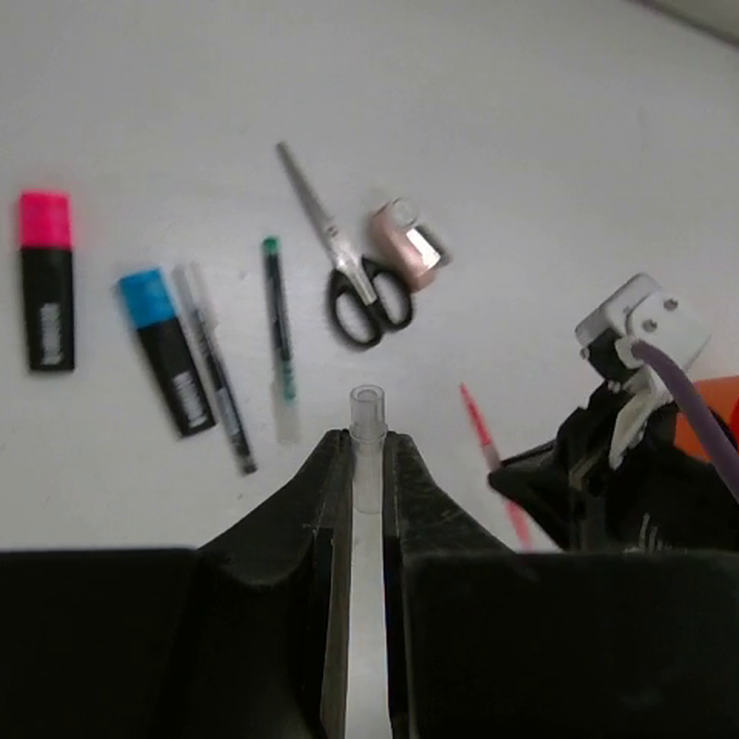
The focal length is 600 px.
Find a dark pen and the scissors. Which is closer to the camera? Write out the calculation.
Dark pen: pixel (188, 280), depth ≈ 38.9 cm
Scissors: pixel (356, 273), depth ≈ 43.6 cm
Comparison: 38.9 < 43.6
Answer: dark pen
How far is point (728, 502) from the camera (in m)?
0.264
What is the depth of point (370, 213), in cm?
45.1
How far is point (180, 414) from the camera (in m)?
0.370
